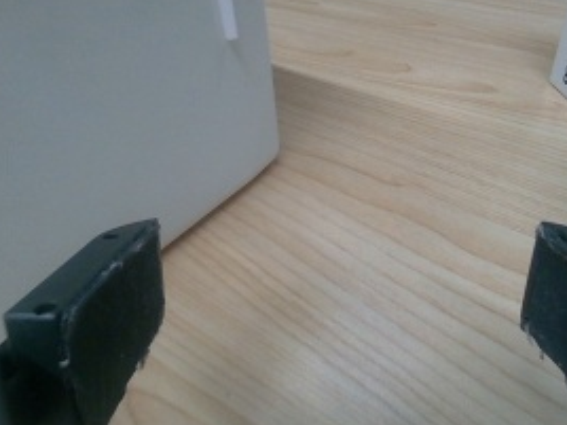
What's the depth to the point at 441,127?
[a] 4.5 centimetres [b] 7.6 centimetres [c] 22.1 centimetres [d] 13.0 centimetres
[c]
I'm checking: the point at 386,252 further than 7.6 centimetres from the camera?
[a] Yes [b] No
[a]
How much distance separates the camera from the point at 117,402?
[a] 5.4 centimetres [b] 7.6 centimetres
[b]
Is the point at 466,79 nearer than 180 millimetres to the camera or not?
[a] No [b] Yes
[a]
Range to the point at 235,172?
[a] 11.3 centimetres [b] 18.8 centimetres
[b]
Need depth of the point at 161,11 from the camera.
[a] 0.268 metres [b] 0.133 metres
[b]
